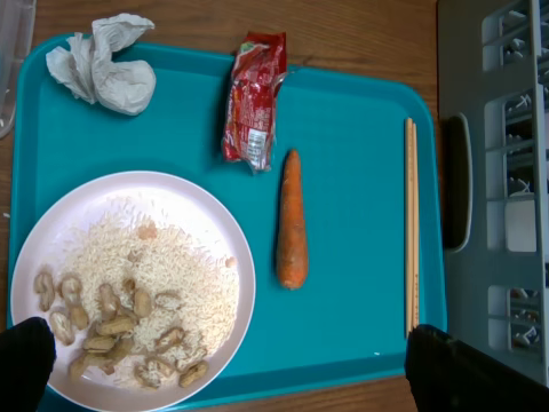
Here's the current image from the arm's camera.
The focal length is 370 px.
The TCP must translate sideways to align with the white plate at (180, 205), by 1.7 in to the left.
Compared with the jaws, the tray at (325, 339) is off to the right.
The red crinkled snack wrapper at (259, 69) sits 11.5 in from the gripper's fingertips.
